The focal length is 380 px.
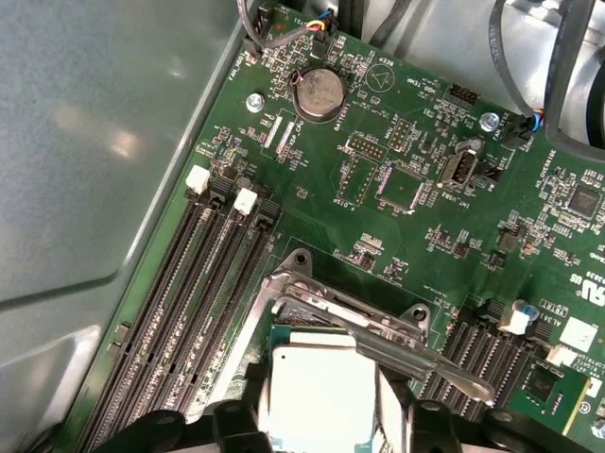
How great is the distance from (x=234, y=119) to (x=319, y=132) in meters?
0.037

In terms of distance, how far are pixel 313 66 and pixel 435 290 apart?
0.353 feet

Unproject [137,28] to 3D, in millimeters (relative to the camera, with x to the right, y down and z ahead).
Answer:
(-44, -54, 98)

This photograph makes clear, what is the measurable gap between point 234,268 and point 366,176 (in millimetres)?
69

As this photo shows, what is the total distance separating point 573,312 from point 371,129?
117 millimetres

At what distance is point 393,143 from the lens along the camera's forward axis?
0.525 feet

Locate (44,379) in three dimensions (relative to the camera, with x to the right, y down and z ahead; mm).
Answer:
(-99, 57, 142)

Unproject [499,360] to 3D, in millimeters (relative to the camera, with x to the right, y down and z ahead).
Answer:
(82, 54, 155)

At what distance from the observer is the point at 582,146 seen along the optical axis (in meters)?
0.152

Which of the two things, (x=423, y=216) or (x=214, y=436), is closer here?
(x=214, y=436)

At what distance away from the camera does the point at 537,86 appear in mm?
174

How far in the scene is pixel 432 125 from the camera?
6.30 inches

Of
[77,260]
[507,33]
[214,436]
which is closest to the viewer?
[214,436]

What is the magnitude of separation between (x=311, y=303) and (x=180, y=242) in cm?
6.1

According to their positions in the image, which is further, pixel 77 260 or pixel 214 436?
pixel 77 260

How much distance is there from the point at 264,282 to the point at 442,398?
0.301 feet

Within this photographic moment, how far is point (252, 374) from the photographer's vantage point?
139 millimetres

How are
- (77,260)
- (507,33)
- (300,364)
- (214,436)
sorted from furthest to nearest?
(507,33), (300,364), (77,260), (214,436)

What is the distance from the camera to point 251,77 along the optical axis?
16.1cm

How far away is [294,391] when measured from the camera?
0.483 ft

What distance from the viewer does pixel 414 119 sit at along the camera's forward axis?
0.160m

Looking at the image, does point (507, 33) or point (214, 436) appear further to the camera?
point (507, 33)

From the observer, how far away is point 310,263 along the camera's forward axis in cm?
15.9
